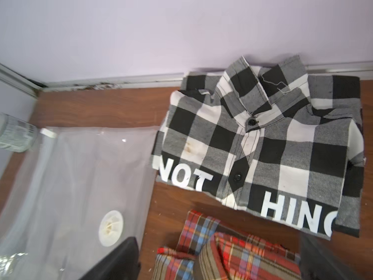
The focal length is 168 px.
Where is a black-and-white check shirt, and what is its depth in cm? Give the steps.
Location: (264, 155)
Opposite edges: (169, 100), (365, 165)
Size in pixels = sqrt((365 - 169)^2 + (165 - 100)^2) = 206 px
Actual size ≈ 30.8 cm
Distance = focal length * actual size / size in pixels = 168 * 30.8 / 206 = 25.1 cm
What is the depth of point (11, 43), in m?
0.351
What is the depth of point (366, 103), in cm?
30.1
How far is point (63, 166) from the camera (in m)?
0.379
